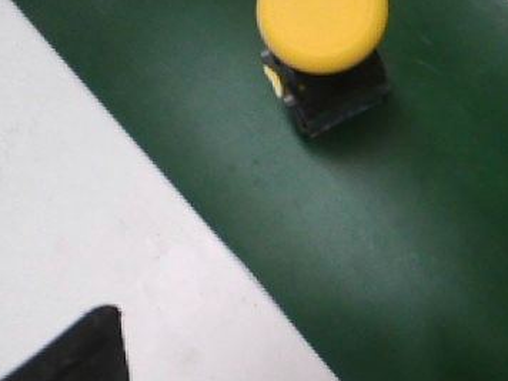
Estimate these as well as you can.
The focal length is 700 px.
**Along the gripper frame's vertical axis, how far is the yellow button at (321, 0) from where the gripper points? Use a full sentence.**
For the arm to point straight at the yellow button at (321, 0), its up/down shift in the gripper frame is 4.3 centimetres up.

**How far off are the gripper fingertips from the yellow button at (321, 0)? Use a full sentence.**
The Euclidean distance from the gripper fingertips to the yellow button at (321, 0) is 12.1 centimetres.

